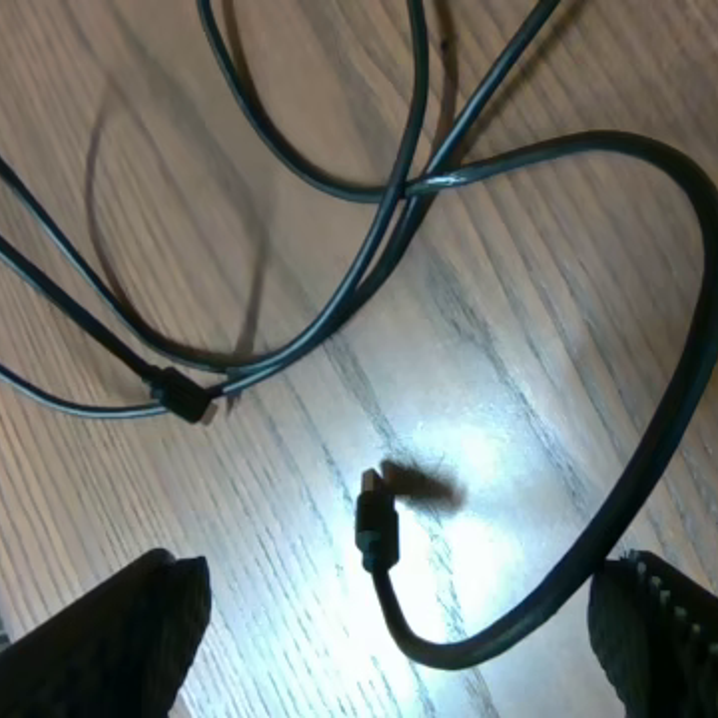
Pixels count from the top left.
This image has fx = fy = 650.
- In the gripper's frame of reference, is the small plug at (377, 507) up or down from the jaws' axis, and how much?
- down by 5.1 cm
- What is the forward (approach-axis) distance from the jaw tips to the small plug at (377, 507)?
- 8.2 cm
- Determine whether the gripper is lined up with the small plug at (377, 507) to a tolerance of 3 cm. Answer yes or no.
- no
